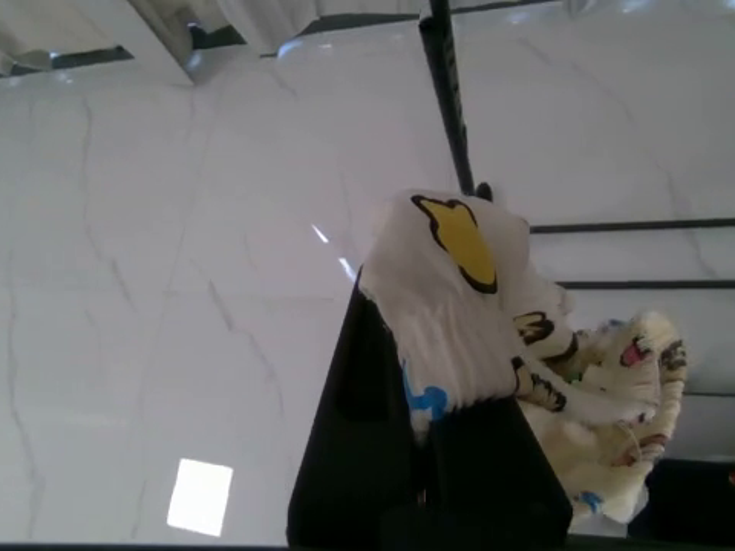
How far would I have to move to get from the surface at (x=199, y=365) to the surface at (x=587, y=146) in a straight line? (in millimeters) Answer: Roughly 1147 mm.
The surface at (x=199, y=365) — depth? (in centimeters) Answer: That's 132.4 cm.
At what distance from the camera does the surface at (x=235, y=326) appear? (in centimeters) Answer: Estimated at 133.6 cm.
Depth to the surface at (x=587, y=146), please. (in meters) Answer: 1.244 m, roughly.
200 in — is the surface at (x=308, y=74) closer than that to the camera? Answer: Yep.
